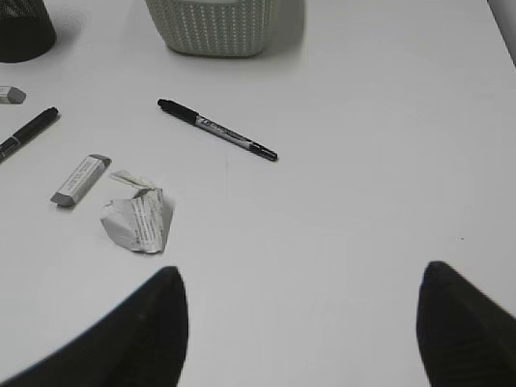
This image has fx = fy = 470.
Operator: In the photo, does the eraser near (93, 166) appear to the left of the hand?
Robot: yes
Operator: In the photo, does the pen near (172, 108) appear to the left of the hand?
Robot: yes
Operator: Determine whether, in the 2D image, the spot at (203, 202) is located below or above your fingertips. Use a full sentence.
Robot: The spot at (203, 202) appears above the fingertips in the 2D image.
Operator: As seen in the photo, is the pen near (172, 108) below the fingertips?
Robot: No.
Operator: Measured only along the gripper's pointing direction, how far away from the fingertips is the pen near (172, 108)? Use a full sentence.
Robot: Moving straight along its axis, the tool tip reaches the level of the pen near (172, 108) after 37.5 cm.
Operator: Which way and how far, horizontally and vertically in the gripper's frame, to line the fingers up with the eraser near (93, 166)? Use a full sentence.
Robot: The in-plane displacement from the gripper axis to the eraser near (93, 166) amounts to 18.2 cm to the left and 7.2 cm down.
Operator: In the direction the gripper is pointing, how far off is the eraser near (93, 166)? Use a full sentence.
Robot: Depth-wise, along the approach, the eraser near (93, 166) lies in front of the fingers by 30.1 cm.
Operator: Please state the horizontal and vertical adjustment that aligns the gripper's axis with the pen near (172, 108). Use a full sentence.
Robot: In the gripper frame, pointing the fingers straight at the pen near (172, 108) calls for a shift of 12.6 cm to the left and 3.8 cm down.
